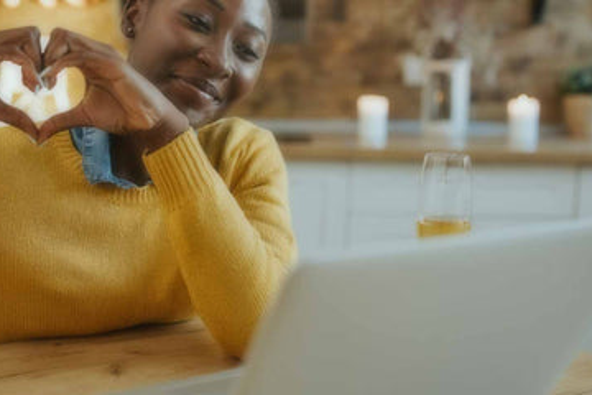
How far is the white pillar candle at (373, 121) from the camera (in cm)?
279.7
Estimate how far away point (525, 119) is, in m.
2.789
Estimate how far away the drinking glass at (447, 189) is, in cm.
98.5
